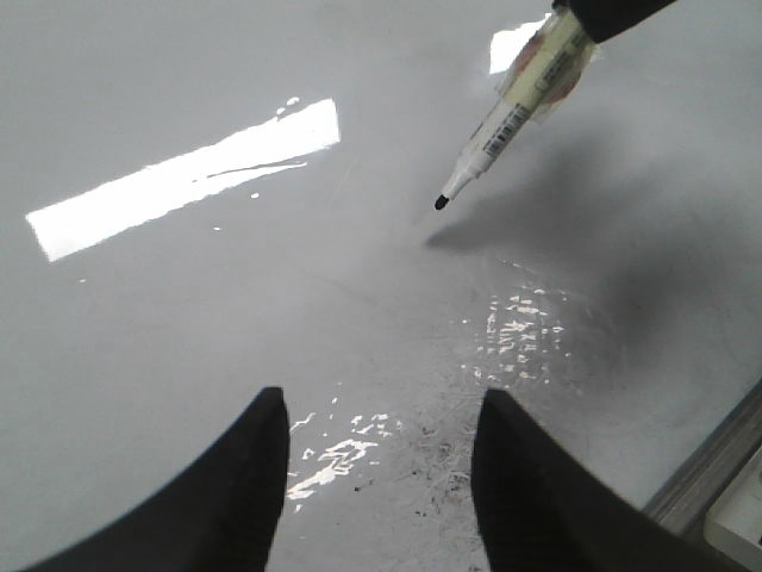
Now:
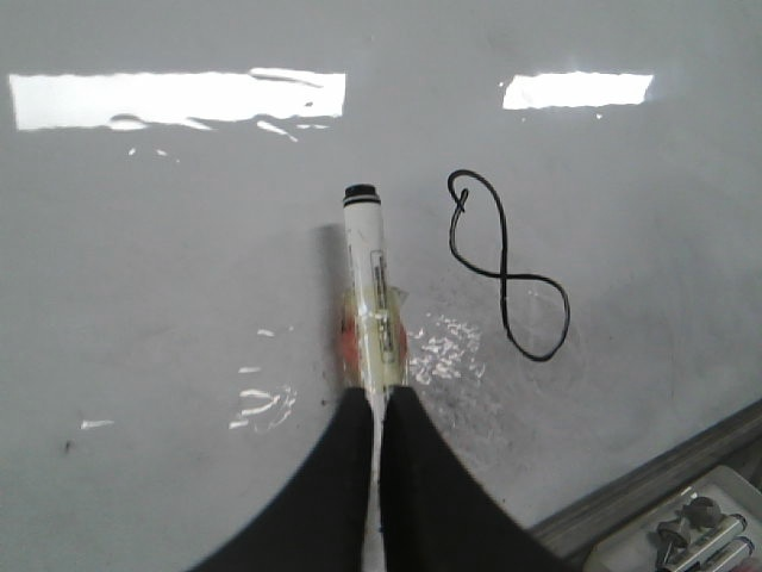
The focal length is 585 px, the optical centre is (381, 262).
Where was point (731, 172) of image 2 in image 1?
[714, 87]
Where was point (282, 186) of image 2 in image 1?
[250, 288]
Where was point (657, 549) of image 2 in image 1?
out of view
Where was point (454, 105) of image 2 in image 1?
[399, 139]
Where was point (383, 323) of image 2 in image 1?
moved
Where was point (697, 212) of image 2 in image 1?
[690, 143]
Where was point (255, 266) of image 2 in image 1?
[247, 378]
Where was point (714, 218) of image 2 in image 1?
[711, 142]
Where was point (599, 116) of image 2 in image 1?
hidden
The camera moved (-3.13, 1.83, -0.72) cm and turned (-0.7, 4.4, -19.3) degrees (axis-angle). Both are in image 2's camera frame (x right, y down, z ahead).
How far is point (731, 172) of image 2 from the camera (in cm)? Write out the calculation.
Same point in image 1: (714, 87)
Lens distortion: small
With the camera's turn undone = (714, 87) rotated by (0.7, -4.4, 19.3) degrees = (696, 195)
Shift in x = 696 - 731 = -35 px
Pixels from centre = 696 - 381 = 315 px
Depth = (focal length * move right - pixels from centre * move ahead) / shift = (585 * (-3.13) - 315 * (-0.72)) / (-35) = (-1831.05 - (-226.8)) / (-35) = -1604.25 / (-35) = 45.8 cm
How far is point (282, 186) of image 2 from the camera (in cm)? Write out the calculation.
Same point in image 1: (250, 288)
Lens distortion: small
With the camera's turn undone = (250, 288) rotated by (0.7, -4.4, 19.3) degrees = (203, 228)
Shift in x = 203 - 282 = -79 px
Pixels from centre = 203 - 381 = -178 px
Depth = (focal length * move right - pixels from centre * move ahead) / shift = (585 * (-3.13) - (-178) * (-0.72)) / (-79) = (-1831.05 - 128.16) / (-79) = -1959.21 / (-79) = 24.8 cm
